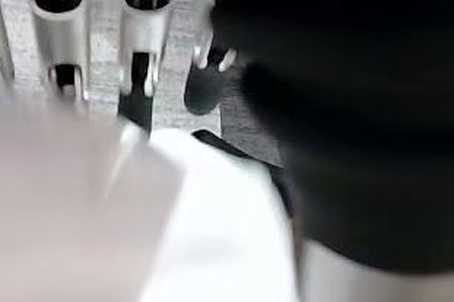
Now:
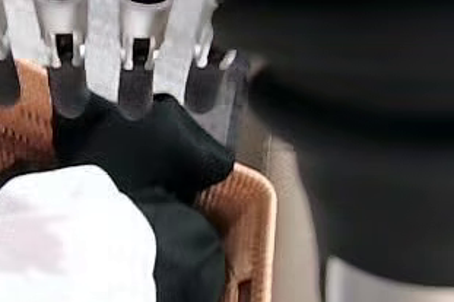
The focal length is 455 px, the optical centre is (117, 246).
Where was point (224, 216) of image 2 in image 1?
hidden
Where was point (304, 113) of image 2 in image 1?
on the gripper
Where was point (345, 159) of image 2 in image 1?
on the gripper
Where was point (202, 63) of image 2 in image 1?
on the gripper
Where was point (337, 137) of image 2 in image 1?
on the gripper
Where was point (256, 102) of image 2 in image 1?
on the gripper
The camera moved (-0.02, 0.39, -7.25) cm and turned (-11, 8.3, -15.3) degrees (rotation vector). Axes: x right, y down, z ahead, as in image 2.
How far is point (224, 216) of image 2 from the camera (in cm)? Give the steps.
Match in image 1: hidden, so can't triangulate
Depth ~ 49.8 cm
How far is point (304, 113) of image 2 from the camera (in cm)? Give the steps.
Match in image 1: it moves with the camera, so can't triangulate
Depth ~ 6.5 cm
